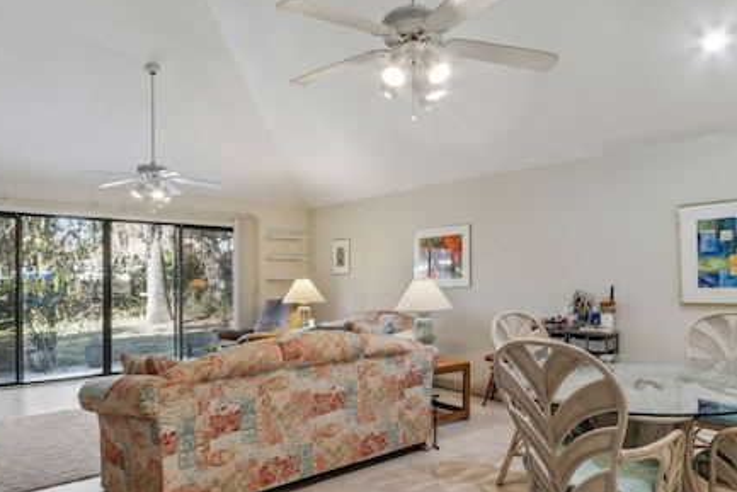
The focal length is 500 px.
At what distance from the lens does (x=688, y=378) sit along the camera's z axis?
2335 mm

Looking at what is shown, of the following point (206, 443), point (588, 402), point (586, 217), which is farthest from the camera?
point (586, 217)

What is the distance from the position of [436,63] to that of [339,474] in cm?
244

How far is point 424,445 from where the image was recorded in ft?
11.4

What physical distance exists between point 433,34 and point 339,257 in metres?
5.26

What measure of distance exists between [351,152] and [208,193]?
2.33m

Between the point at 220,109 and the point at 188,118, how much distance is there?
1.12ft

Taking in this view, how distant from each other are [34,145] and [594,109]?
17.8ft

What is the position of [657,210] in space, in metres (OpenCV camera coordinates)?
(2.36, -0.29, 3.94)

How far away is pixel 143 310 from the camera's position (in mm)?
6839

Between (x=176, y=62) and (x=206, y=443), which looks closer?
(x=206, y=443)

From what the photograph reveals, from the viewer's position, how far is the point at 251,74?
526 centimetres

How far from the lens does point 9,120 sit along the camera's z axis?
17.0ft

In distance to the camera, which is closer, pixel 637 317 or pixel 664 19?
pixel 664 19

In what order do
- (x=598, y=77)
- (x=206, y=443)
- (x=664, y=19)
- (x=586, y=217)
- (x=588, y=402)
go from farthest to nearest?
(x=586, y=217) > (x=598, y=77) > (x=664, y=19) > (x=206, y=443) > (x=588, y=402)

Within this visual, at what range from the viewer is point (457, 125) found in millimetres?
4758

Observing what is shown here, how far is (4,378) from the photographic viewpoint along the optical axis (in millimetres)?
5995

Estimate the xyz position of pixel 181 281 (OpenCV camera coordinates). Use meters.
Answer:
(-2.54, 0.52, 7.13)

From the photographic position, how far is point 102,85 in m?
4.98

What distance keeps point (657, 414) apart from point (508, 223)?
11.5 feet

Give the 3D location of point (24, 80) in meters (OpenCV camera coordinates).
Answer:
(-2.94, -1.40, 4.77)

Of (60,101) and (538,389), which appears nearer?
(538,389)

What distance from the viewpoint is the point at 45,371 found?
6.25m
